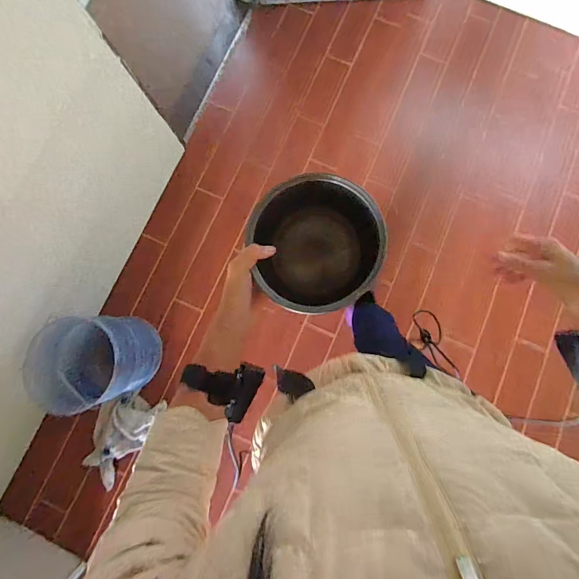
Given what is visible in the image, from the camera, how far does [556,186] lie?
4.980ft

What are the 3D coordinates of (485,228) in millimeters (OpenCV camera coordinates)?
(838, -270, 1522)

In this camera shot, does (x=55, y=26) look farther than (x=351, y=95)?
No

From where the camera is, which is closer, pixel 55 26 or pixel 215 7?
pixel 55 26

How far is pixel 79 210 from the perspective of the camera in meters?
1.208

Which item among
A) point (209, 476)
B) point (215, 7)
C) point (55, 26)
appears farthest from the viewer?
point (215, 7)

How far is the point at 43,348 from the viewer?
1.278 metres

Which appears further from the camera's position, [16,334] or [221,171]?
[221,171]

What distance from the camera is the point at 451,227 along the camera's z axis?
1.522 meters

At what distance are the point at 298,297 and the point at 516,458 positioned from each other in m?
0.402

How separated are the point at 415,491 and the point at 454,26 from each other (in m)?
2.009

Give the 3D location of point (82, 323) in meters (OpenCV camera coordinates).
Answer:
(-0.726, 0.103, 1.405)

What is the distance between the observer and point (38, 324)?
1.224 m

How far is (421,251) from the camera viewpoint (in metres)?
1.510

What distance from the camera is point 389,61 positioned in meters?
1.553

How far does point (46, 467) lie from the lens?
5.096 feet

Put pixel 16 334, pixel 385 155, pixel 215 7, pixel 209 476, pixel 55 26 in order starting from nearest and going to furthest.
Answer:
1. pixel 209 476
2. pixel 55 26
3. pixel 16 334
4. pixel 385 155
5. pixel 215 7

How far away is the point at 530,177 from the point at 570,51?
0.655 metres

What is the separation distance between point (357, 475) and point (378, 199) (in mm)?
1402

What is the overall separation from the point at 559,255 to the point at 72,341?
4.757 feet

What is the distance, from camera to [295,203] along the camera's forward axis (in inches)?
23.70

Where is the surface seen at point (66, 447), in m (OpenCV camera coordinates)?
(-0.842, 0.583, 1.581)

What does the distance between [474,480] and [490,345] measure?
4.686 feet
